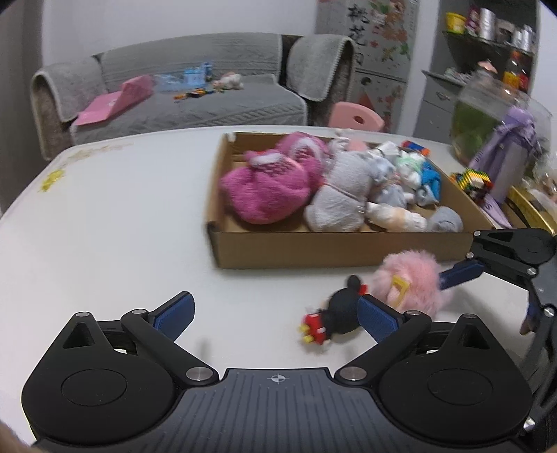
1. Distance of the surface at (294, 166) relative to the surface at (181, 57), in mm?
Around 1507 mm.
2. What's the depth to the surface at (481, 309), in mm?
Around 203 mm.
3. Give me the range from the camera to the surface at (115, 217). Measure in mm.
Around 272 mm.
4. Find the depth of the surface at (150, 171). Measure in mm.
Around 359 mm.
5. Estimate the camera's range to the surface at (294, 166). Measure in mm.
Around 261 mm.
